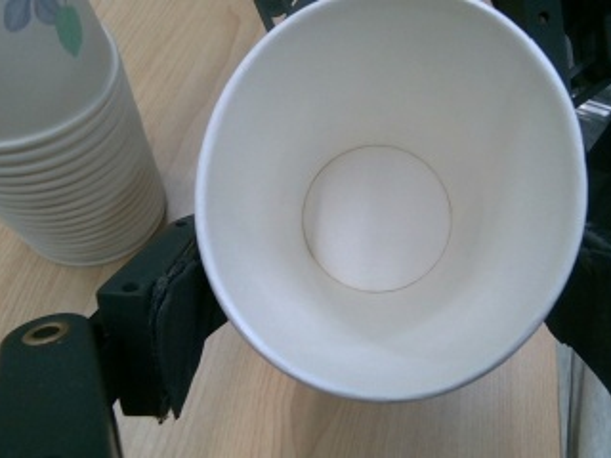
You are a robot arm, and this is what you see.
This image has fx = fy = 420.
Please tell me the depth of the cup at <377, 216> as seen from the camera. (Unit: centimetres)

It's 11.6 cm away.

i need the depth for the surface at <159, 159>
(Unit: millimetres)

250 mm from the camera.

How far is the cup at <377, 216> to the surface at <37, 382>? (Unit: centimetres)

Roughly 8.4 cm.

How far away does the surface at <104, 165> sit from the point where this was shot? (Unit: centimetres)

Roughly 16.6 cm.

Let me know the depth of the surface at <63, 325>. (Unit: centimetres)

About 6.8 cm from the camera.

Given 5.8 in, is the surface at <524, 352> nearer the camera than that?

no

